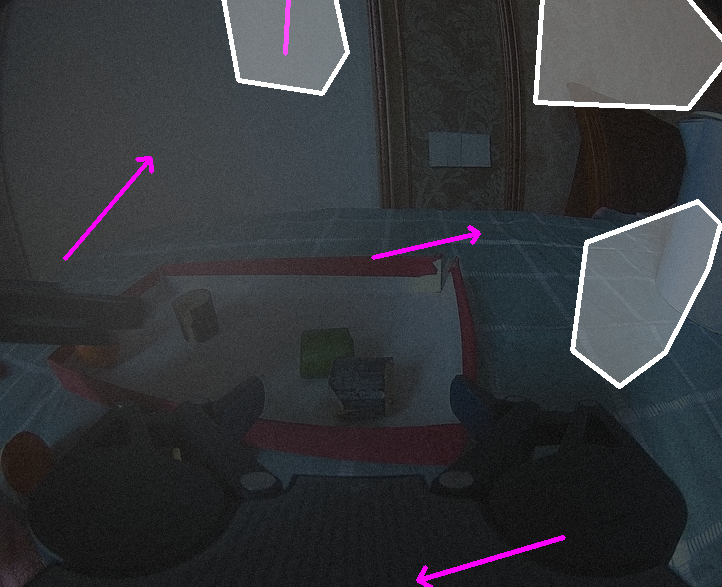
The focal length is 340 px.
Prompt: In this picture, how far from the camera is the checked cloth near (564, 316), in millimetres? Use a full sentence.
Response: The camera sees the checked cloth near (564, 316) at a depth of 260 mm.

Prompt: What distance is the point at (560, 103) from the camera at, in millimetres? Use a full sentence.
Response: The camera sees the point at (560, 103) at a depth of 766 mm.

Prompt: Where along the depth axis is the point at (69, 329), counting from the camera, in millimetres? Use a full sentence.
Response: Measured from the camera, the point at (69, 329) is 120 mm away.

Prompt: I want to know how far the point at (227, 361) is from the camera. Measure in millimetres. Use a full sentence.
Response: The scene depth at the point at (227, 361) is 236 mm.

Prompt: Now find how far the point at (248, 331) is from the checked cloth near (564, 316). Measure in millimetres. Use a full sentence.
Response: Measured in 3D, the distance from the checked cloth near (564, 316) to the point at (248, 331) is 275 mm.

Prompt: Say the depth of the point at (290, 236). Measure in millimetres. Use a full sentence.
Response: The point at (290, 236) appears at a camera distance of 490 mm.

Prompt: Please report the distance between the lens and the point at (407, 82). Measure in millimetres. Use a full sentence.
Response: In this image, the depth of the point at (407, 82) is roughly 666 mm.

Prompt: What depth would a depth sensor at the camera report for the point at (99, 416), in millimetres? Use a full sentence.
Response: The estimated depth of the point at (99, 416) from the camera is 181 mm.

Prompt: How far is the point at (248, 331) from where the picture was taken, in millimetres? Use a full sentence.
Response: The estimated depth of the point at (248, 331) from the camera is 269 mm.

